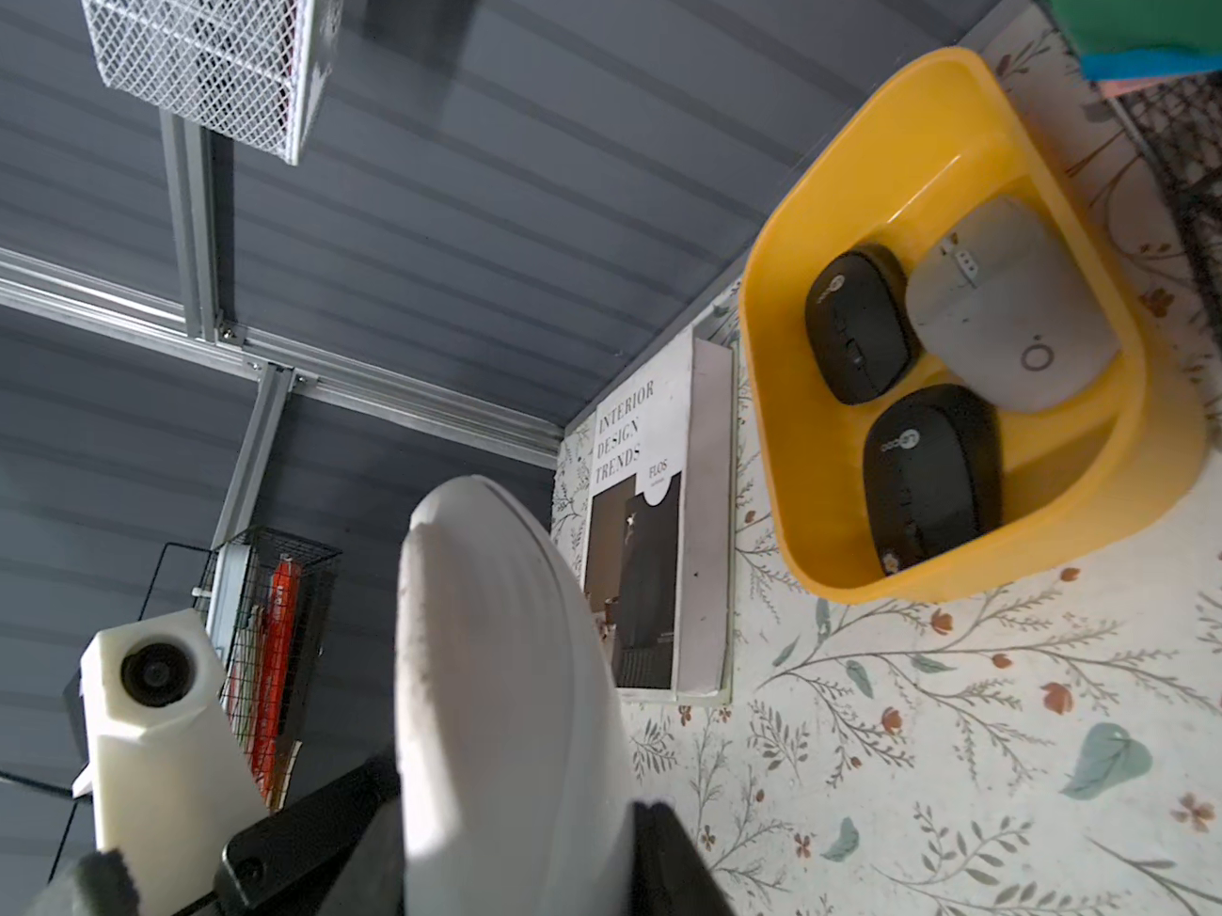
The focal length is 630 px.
(1) does moving the black computer mouse at (x=934, y=437) to the yellow storage box at (x=1103, y=457) mean bringing it closer to the camera or farther from the camera?
[A] farther [B] closer
Solution: [B] closer
(2) In camera-relative terms, what left/right, up/down and forward/back movement carries the white mouse at (x=1004, y=308) to the position of the black computer mouse at (x=934, y=437)?
[A] 1.3 cm to the left, 5.0 cm up and 2.7 cm forward [B] 1.3 cm to the left, 5.0 cm down and 2.7 cm forward
Solution: [B] 1.3 cm to the left, 5.0 cm down and 2.7 cm forward
(3) On the screen, to get to the yellow storage box at (x=1103, y=457), which vertical direction does the white mouse at (x=1004, y=308) need to take?
[A] up [B] down
Solution: [B] down
